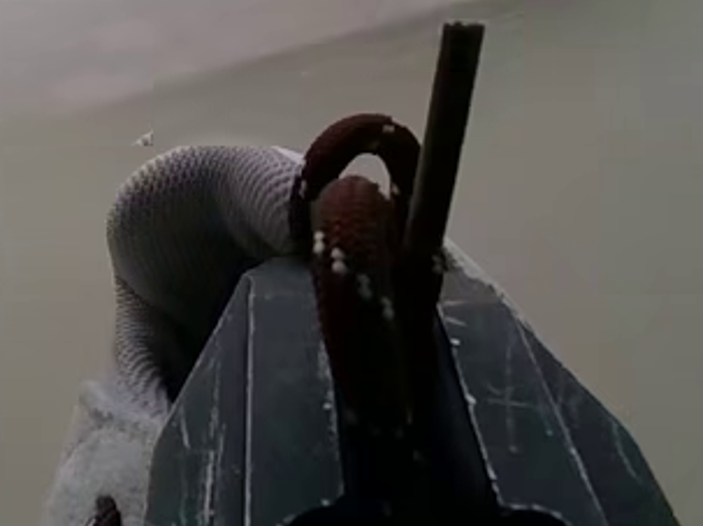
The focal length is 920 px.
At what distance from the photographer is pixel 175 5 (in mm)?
295

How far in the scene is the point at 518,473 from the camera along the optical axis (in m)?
0.064

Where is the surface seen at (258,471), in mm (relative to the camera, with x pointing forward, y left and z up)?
(63, 6, -14)

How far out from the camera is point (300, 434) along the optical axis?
65 millimetres

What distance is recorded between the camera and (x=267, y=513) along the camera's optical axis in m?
0.060

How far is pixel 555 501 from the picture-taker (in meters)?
0.063

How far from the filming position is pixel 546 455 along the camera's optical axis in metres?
0.066

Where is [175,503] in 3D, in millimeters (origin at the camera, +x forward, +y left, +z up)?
(64, 12, -17)

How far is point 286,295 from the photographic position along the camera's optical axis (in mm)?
79

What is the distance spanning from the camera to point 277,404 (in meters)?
0.067

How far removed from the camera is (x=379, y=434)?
0.226 feet

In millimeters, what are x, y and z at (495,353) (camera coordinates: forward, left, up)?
(75, -11, -7)
